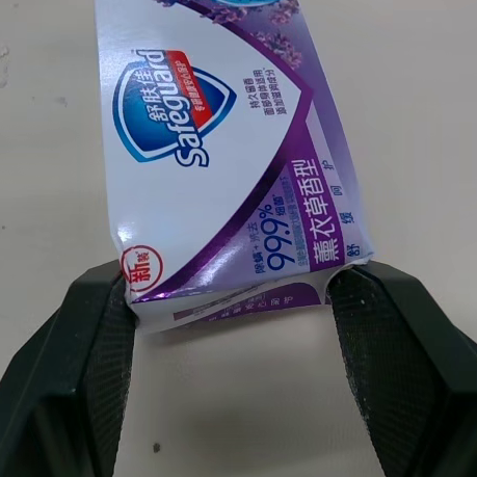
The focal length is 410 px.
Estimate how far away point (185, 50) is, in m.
0.11
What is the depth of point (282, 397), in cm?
10.5
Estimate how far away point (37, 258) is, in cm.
12.3
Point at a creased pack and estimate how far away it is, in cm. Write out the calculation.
Pixel: (214, 165)
Opposite edges: (105, 163), (341, 124)
Span in the image = √((341 - 105)² + (163 - 124)²) = 239 px
True span ≈ 5.8 cm
Distance = focal length × true span / span in the image = 410 × 5.8 / 239 = 9.9 cm
